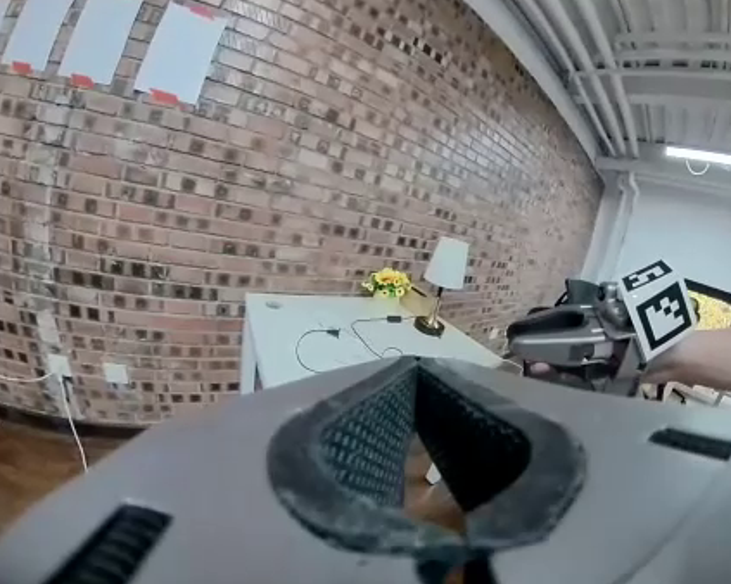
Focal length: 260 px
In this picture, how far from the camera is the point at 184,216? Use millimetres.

768 mm.

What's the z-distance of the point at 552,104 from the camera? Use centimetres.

139.4 cm.

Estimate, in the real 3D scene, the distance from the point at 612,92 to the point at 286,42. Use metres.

2.523 m.

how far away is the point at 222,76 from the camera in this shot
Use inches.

24.2 in.

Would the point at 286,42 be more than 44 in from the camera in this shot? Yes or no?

No.

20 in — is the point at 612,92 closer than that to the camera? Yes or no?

No.

